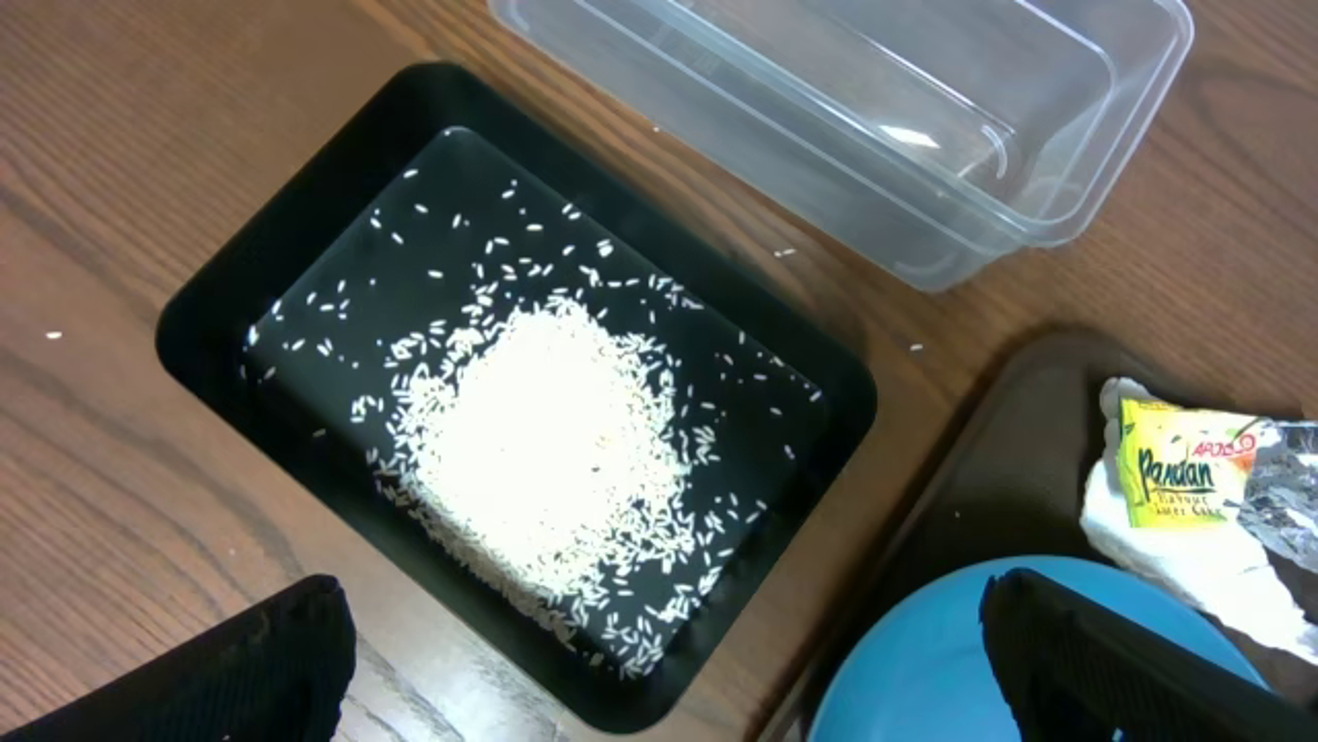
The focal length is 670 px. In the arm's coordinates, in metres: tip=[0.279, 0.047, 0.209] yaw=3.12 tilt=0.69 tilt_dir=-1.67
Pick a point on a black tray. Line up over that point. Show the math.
Black tray: pixel (437, 124)
Going straight down, the gripper lands at: (629, 556)
Offset right in the image ≈ -0.104 m
Offset up in the image ≈ 0.212 m
Image right, in the arm's axes = (cos(yaw), sin(yaw)) = (cos(3.12), sin(3.12)) = (-1.000, 0.022)
Image up, in the arm's axes = (-sin(yaw), cos(yaw)) = (-0.022, -1.000)
Move = offset right × image right + offset up × image up = -0.104 × (-1.000, 0.022) + 0.212 × (-0.022, -1.000) = (0.099, -0.214) m
New position = tip + move = (0.279, 0.047) + (0.099, -0.214) = (0.378, -0.167) m
Length of the move = √(0.099² + (-0.214)²) = 0.236 m
Lined up already (within 0.02 m)? 0.236 ≥ 0.02, so no
